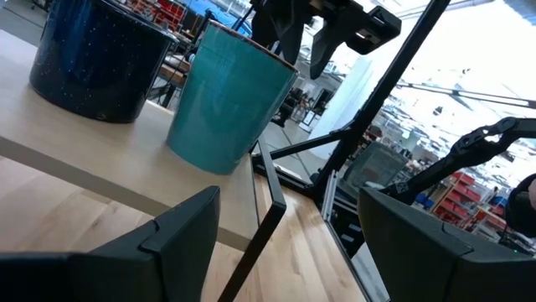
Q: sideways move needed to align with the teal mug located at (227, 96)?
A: Left 1.8 inches
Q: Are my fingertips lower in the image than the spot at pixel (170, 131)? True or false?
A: True
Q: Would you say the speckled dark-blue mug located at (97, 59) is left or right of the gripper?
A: Left
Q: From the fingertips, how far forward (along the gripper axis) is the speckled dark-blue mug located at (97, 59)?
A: Around 4.8 inches
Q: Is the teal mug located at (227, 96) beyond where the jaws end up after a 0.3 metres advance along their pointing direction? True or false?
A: False
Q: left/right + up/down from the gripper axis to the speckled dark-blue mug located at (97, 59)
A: Left 5.7 inches, then up 2.1 inches
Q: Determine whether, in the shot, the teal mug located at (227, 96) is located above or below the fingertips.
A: Above
